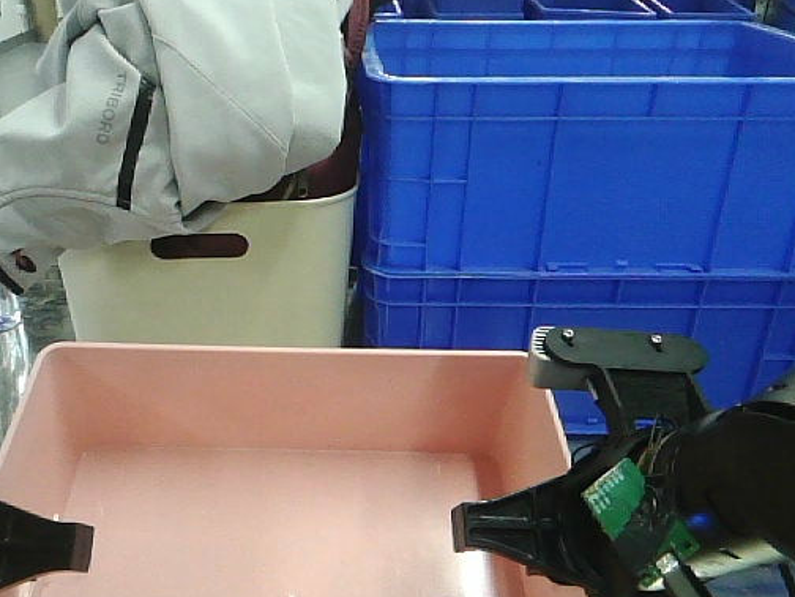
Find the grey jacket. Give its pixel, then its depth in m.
(182, 76), 0.482 m
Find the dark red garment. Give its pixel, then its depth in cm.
(338, 176), 63.8 cm
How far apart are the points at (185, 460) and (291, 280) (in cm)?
17.1
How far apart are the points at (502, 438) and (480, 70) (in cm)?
48.7
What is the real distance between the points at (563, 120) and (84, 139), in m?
0.352
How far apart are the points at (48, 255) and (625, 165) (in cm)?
44.7
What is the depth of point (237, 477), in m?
0.543
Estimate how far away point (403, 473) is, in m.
0.551
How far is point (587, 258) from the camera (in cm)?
64.3
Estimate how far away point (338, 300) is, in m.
0.668
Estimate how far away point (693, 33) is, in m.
0.851
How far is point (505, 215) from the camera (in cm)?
62.6
